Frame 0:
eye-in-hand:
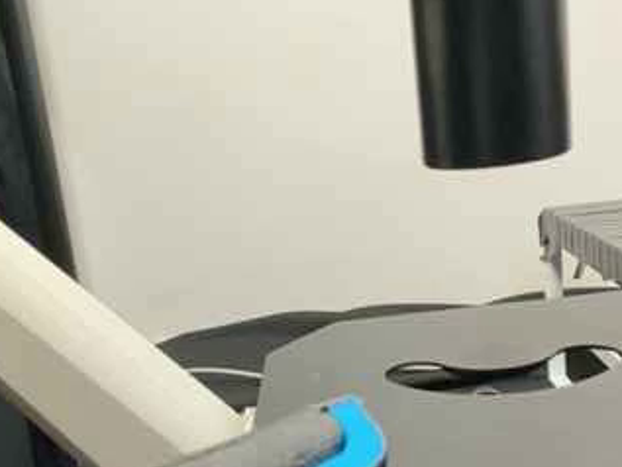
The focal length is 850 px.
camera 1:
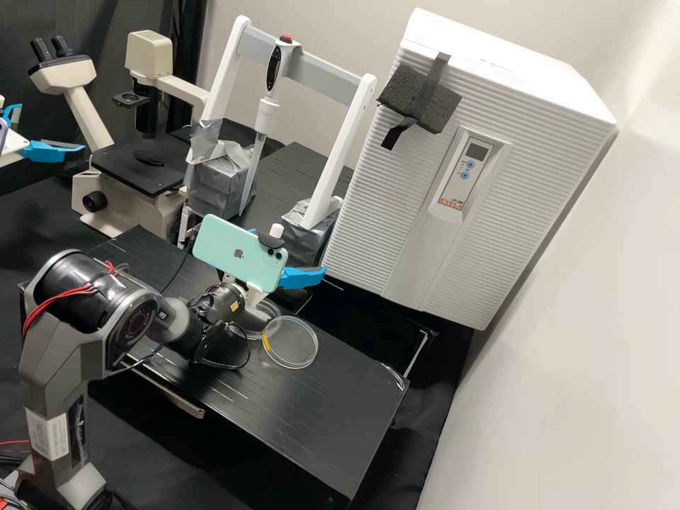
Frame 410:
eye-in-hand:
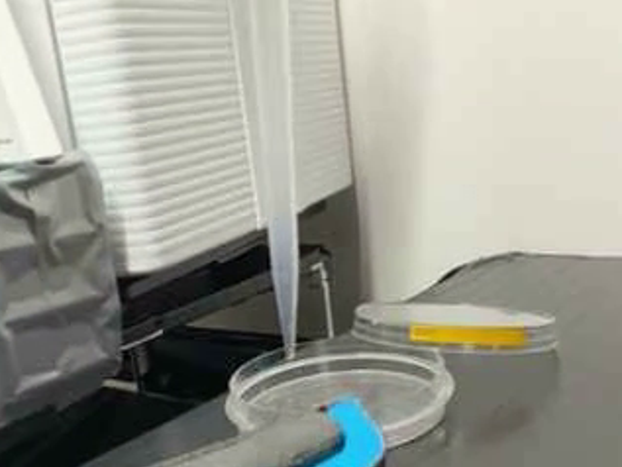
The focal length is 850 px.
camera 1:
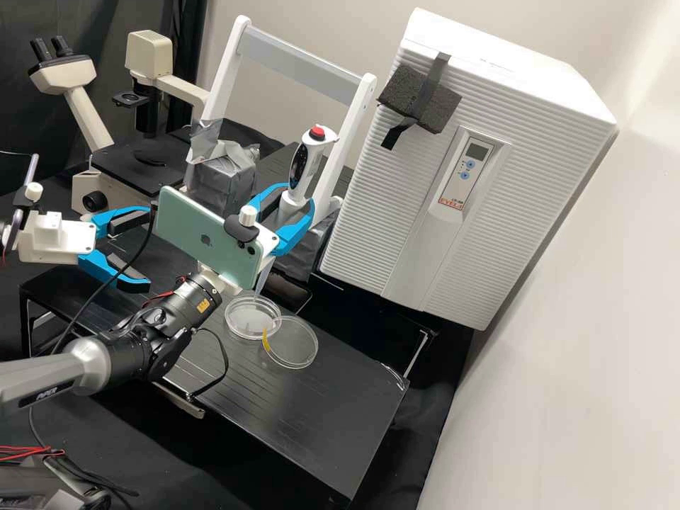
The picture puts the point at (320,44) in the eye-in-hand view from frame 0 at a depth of 1.081m.
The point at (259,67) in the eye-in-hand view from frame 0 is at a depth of 1.095m.
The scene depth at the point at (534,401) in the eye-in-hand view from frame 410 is 0.355m.
